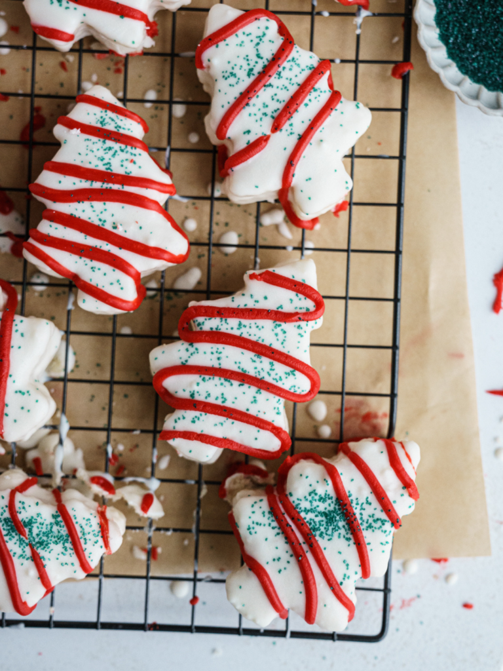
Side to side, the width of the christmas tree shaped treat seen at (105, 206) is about 2.1 inches.
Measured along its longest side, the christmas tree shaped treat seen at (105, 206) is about 3.5 inches.
